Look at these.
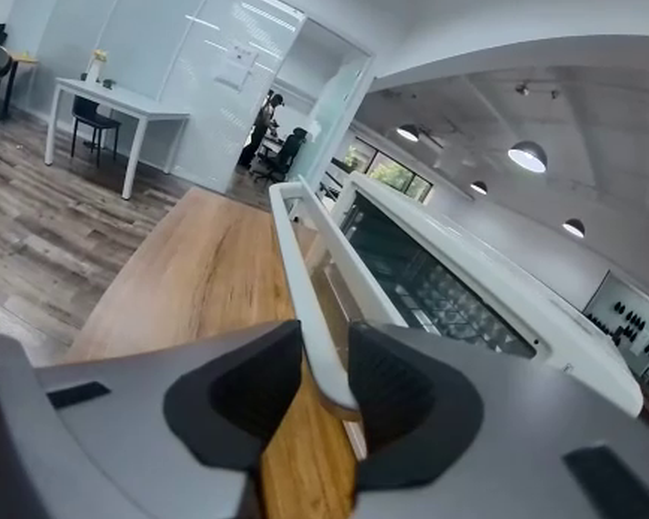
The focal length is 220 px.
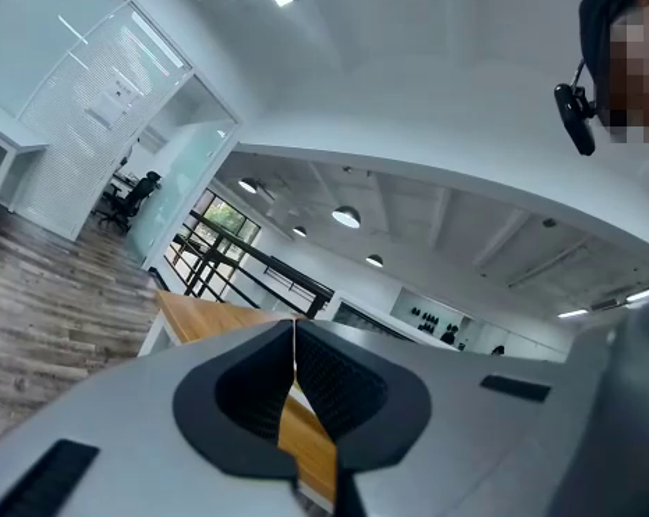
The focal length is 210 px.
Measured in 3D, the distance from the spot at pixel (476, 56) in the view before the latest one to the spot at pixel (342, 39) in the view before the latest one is 174.0 centimeters.
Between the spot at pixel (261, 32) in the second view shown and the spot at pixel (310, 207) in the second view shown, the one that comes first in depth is the spot at pixel (261, 32) in the second view shown.
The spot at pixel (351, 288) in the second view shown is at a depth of 678.6 centimeters.
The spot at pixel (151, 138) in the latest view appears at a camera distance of 301.7 centimeters.
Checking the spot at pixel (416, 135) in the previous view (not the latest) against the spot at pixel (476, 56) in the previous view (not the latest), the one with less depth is the spot at pixel (476, 56) in the previous view (not the latest).
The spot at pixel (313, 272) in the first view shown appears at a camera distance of 42.4 centimeters.
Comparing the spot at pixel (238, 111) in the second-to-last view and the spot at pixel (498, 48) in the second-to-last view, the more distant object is the spot at pixel (238, 111) in the second-to-last view.
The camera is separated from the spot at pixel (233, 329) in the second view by 61.9 centimeters.
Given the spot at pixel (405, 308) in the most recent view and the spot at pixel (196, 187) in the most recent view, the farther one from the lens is the spot at pixel (405, 308) in the most recent view.
